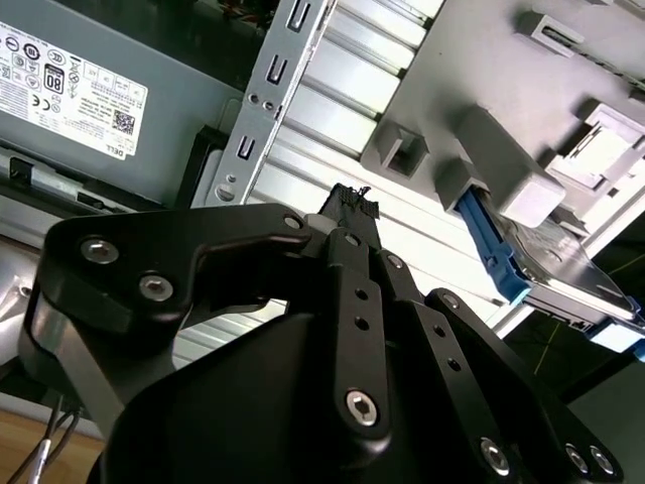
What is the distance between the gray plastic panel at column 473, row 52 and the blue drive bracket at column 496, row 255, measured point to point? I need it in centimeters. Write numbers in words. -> Sixteen centimetres
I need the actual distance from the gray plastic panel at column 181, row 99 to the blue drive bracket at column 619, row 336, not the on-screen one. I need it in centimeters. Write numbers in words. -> Twenty-nine centimetres
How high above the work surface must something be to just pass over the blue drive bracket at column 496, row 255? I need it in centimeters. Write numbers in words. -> Sixteen centimetres
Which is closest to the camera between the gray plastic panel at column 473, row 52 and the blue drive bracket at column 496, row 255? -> The blue drive bracket
